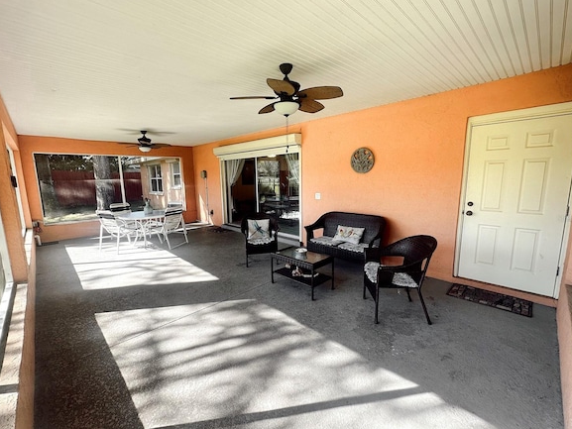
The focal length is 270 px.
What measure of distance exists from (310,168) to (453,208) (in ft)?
7.93

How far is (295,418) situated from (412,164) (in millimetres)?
3324

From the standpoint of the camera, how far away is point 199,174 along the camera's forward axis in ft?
26.4

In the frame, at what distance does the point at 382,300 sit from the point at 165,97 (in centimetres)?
359

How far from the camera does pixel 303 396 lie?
175 cm

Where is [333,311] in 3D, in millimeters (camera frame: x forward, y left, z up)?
(2836, -498, -1027)

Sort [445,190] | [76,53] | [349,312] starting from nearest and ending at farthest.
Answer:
1. [76,53]
2. [349,312]
3. [445,190]

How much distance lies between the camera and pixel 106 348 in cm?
221

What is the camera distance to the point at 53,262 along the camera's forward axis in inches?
179

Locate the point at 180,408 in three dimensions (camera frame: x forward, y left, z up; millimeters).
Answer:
(1645, 661, -1219)

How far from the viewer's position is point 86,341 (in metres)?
2.29

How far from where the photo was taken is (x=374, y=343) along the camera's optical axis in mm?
2310

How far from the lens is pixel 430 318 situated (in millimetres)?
2697

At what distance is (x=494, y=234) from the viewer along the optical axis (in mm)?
3244

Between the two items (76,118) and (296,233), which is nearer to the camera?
(76,118)

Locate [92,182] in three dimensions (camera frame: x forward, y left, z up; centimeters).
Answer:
(722, 532, 87)

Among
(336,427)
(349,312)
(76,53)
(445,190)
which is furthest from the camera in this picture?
(445,190)

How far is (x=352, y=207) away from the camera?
177 inches

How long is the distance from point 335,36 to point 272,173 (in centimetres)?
443

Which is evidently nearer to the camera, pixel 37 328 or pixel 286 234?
pixel 37 328

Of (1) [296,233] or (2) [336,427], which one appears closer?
(2) [336,427]

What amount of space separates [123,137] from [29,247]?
10.5 ft

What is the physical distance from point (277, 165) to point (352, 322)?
4272mm
